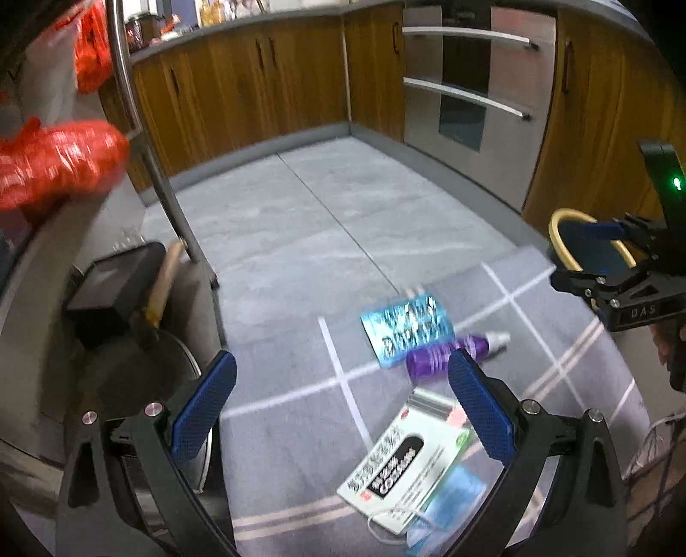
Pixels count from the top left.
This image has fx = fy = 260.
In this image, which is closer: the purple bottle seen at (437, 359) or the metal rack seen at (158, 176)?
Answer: purple bottle
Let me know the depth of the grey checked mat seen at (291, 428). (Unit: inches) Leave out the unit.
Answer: 9
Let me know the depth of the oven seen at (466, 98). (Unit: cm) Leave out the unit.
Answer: 56
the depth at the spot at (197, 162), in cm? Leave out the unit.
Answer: 108
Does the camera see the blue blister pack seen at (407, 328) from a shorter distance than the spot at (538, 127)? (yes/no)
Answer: Yes.
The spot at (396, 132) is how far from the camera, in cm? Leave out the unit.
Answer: 100
